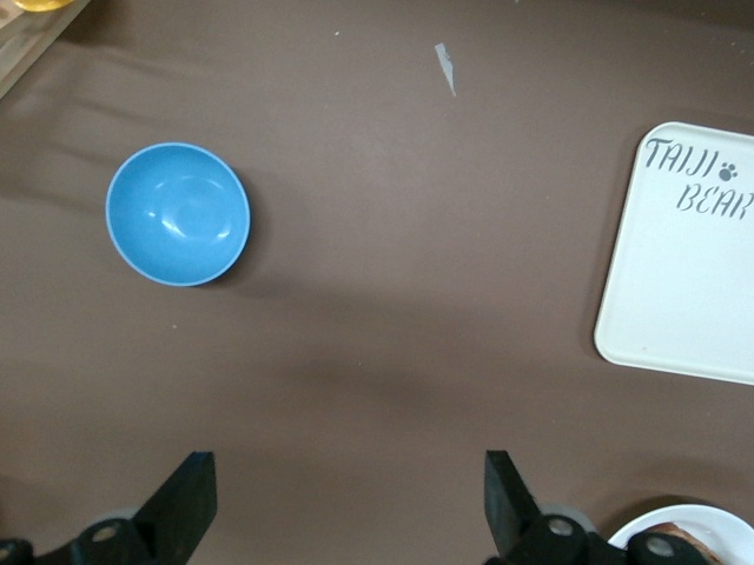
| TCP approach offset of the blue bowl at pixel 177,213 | 313 mm |
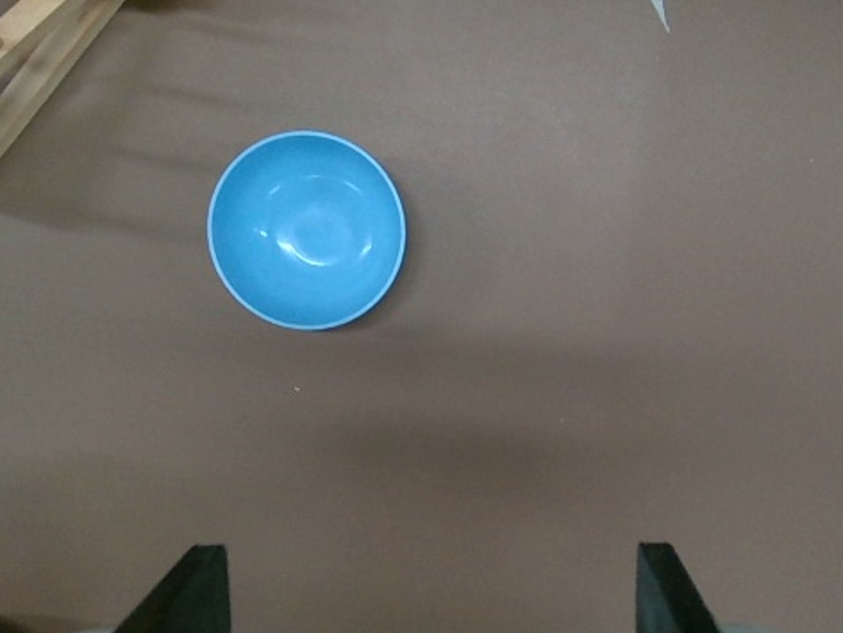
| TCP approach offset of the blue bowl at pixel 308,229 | 353 mm |
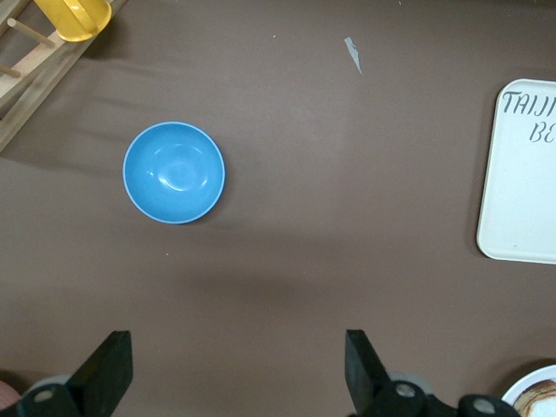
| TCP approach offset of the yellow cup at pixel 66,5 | 265 mm |
